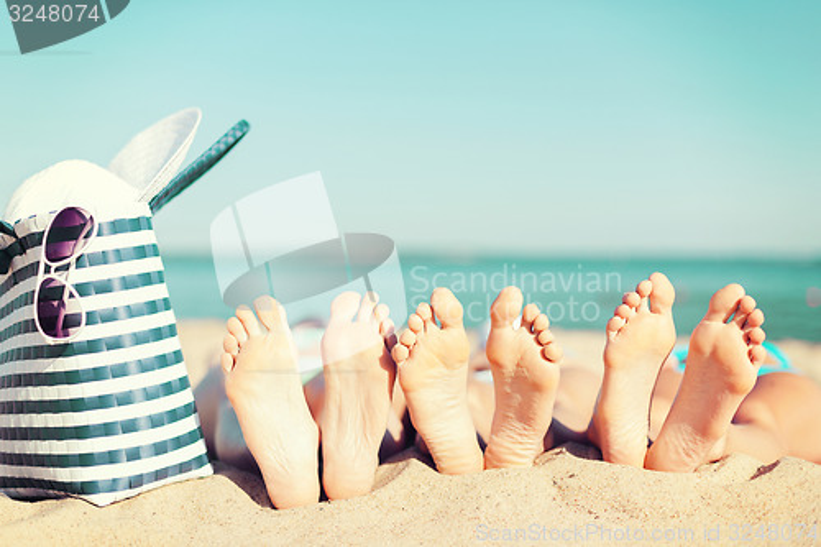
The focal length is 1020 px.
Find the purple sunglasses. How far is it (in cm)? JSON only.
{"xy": [56, 281], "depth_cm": 105.4}
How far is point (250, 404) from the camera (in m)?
1.073
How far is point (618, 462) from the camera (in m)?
1.101
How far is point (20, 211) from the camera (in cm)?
106.8
